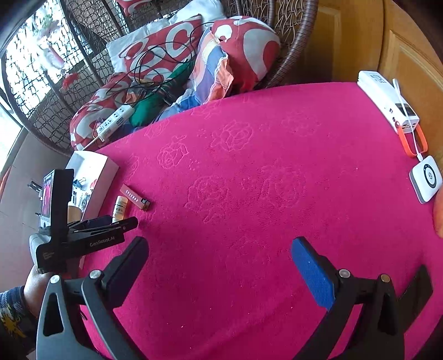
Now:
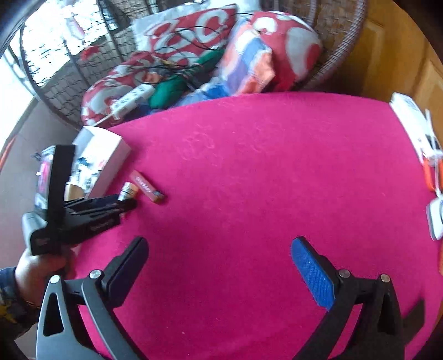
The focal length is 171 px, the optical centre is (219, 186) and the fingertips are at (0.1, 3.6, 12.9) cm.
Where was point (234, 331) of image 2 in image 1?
[230, 319]
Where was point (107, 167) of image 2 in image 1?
[98, 185]
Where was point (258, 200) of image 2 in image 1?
[234, 195]
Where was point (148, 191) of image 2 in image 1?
[137, 200]
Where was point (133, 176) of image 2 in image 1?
[123, 190]
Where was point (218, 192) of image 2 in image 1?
[197, 193]
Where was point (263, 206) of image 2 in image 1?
[240, 199]
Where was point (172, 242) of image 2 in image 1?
[163, 243]
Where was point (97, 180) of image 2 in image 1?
[90, 199]
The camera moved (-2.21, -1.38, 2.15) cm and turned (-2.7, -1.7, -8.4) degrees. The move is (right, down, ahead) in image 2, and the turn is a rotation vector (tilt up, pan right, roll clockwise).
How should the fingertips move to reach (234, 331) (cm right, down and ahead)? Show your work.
In image 1: (230, 319)
Lens distortion: too large to triangulate
Depth by eye ≈ 14.1 cm
Right of the camera ≈ 1.7 cm
Down from the camera ≈ 16.4 cm
From the fingertips = (right, down, depth) - fingertips = (1.7, 16.4, 14.1) - (0.1, 3.6, 12.9) = (1.6, 12.8, 1.2) cm
Between the fingers? no
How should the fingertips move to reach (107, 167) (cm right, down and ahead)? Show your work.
In image 1: (98, 185)
Lens distortion: too large to triangulate
Depth by eye ≈ 25.9 cm
Right of the camera ≈ -20.3 cm
Down from the camera ≈ -3.6 cm
From the fingertips = (right, down, depth) - fingertips = (-20.3, -3.6, 25.9) - (0.1, 3.6, 12.9) = (-20.4, -7.2, 13.0) cm
Between the fingers? no
